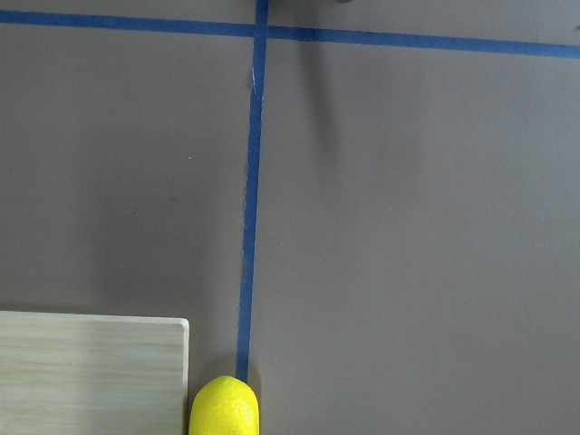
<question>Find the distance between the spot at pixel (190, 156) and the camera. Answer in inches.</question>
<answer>Along the camera's viewing axis, the spot at pixel (190, 156) is 13.5 in out.</answer>
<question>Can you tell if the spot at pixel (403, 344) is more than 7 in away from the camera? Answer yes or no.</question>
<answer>Yes.</answer>
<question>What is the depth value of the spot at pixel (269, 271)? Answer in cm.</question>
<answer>In this image, the depth of the spot at pixel (269, 271) is roughly 34.7 cm.</answer>
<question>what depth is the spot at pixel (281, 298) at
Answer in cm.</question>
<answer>The camera sees the spot at pixel (281, 298) at a depth of 34.7 cm.</answer>
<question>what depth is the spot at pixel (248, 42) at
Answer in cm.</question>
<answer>The camera sees the spot at pixel (248, 42) at a depth of 34.1 cm.</answer>
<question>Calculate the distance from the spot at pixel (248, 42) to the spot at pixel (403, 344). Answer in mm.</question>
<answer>A string stretched from the spot at pixel (248, 42) to the spot at pixel (403, 344) would measure 281 mm.</answer>
